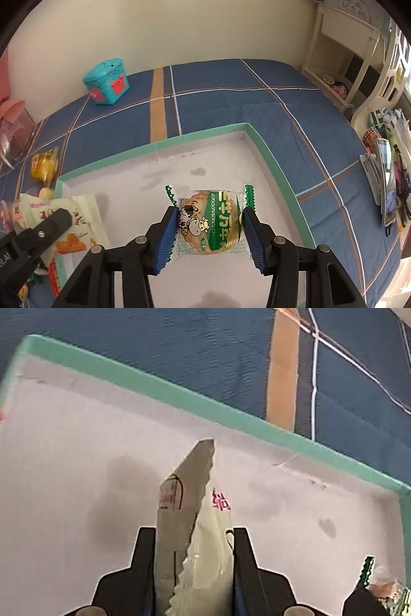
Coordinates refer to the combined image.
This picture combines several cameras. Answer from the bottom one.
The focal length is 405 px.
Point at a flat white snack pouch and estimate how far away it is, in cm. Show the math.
Location: (194, 565)
Opposite edges: (153, 571), (233, 577)
Span in the image = √((233 − 153)² + (577 − 571)²) = 80 px
Actual span ≈ 1.9 cm
Depth = focal length × actual span ÷ span in the image = 405 × 1.9 ÷ 80 = 9.6 cm
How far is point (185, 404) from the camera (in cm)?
21.1
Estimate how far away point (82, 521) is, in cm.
17.7
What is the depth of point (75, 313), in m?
0.217
